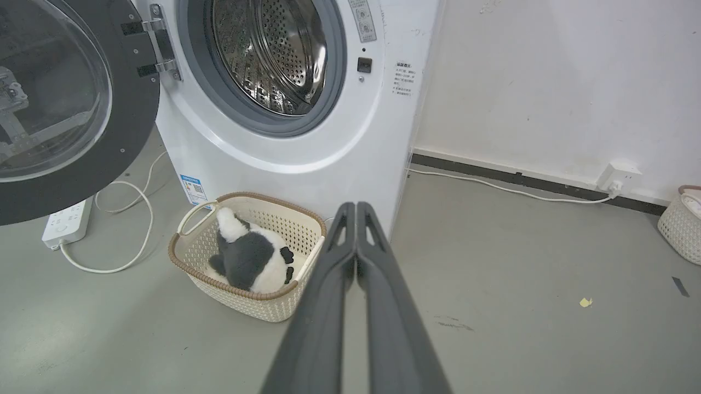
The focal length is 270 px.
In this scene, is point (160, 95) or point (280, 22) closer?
point (160, 95)

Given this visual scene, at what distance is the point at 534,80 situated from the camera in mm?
803

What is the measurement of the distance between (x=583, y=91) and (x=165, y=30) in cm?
108.8

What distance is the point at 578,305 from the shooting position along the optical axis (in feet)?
2.102

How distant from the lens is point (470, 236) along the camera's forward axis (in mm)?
808

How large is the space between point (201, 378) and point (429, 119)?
965 mm

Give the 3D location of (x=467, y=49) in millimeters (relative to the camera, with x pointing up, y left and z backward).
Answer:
(441, -360, -811)

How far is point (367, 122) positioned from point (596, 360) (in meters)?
0.691

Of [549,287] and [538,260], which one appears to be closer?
[549,287]

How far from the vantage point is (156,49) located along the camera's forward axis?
1.696ft

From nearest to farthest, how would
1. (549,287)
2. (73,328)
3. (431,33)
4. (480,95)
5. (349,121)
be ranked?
(431,33) → (349,121) → (73,328) → (549,287) → (480,95)

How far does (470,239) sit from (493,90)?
484 mm

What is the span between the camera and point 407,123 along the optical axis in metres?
0.445

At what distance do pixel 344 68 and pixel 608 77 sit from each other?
0.811m

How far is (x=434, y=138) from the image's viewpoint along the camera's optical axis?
39.83 inches

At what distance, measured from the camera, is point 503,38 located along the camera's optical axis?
0.766m

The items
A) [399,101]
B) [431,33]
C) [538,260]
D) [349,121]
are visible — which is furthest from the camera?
[538,260]

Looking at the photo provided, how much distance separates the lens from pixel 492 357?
54.7 centimetres

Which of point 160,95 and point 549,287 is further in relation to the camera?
point 549,287

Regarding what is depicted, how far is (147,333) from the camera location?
54.7cm

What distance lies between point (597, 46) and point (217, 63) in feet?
3.222

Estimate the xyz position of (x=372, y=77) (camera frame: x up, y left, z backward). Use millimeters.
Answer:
(190, -37, -437)

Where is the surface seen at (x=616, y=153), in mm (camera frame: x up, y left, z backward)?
(132, -871, -845)
